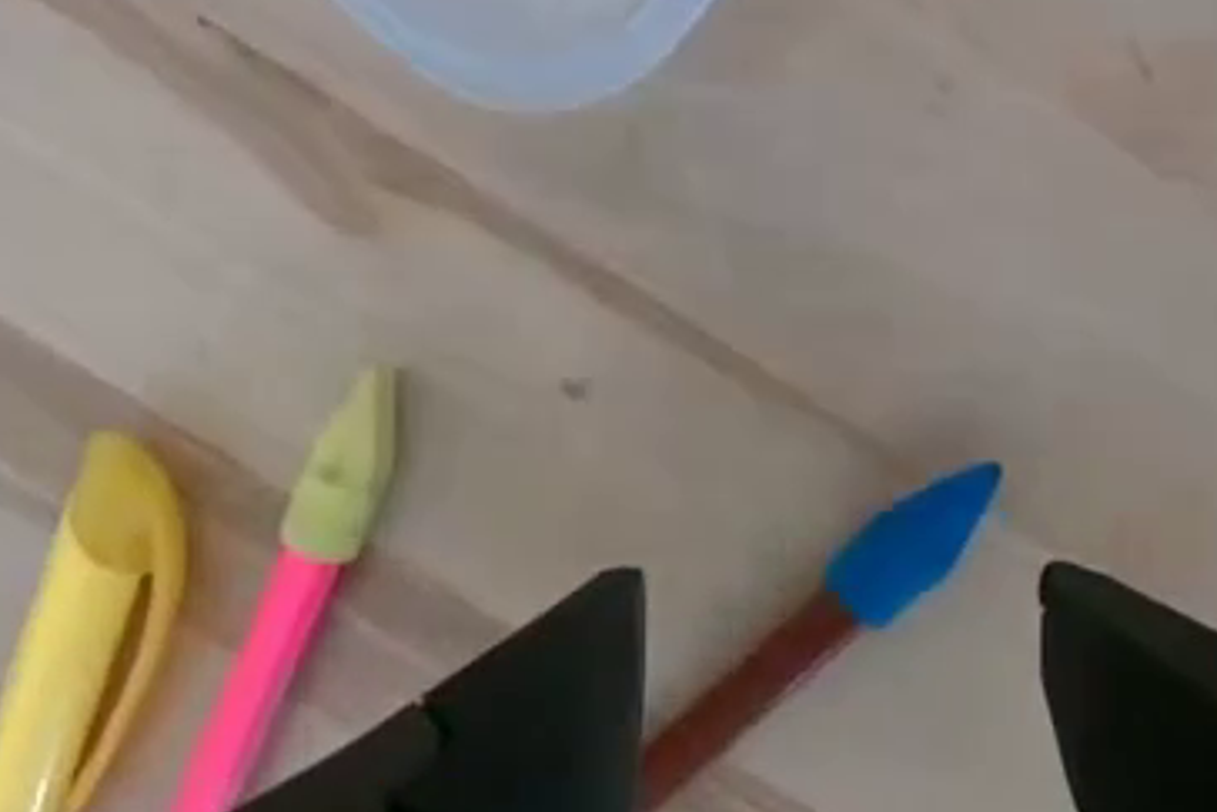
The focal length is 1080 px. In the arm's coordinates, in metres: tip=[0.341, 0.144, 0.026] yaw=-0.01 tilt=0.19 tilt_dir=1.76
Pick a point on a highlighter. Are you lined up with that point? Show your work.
Highlighter: at (75, 636)
Where the gripper would land: (828, 527)
Gap right in the image ≈ -0.092 m
Gap up in the image ≈ -0.012 m
Image right, in the arm's axes = (cos(yaw), sin(yaw)) = (cos(-0.01), sin(-0.01)) = (1.000, -0.010)
Image up, in the arm's axes = (-sin(yaw), cos(yaw)) = (0.010, 1.000)
Move = gap right * image right + gap up * image up = -0.092 * (1.000, -0.010) + (-0.012) * (0.010, 1.000) = (-0.092, -0.011) m
New position = tip + move = (0.341, 0.144) + (-0.092, -0.011) = (0.249, 0.133) m
Length of the move = sqrt((-0.092)^2 + (-0.011)^2) = 0.093 m
Lined up (within 0.02 m)? 0.093 >= 0.02, so no
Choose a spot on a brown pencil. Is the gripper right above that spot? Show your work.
Brown pencil: at (784, 666)
Where the gripper would land: (828, 527)
Gap right in the image ≈ -0.005 m
Gap up in the image ≈ -0.017 m
Image right, in the arm's axes = (cos(yaw), sin(yaw)) = (cos(-0.01), sin(-0.01)) = (1.000, -0.010)
Image up, in the arm's axes = (-sin(yaw), cos(yaw)) = (0.010, 1.000)
Move = gap right * image right + gap up * image up = -0.005 * (1.000, -0.010) + (-0.017) * (0.010, 1.000) = (-0.005, -0.017) m
New position = tip + move = (0.341, 0.144) + (-0.005, -0.017) = (0.336, 0.127) m
Length of the move = sqrt((-0.005)^2 + (-0.017)^2) = 0.018 m
Lined up (within 0.02 m)? 0.018 < 0.02, so yes
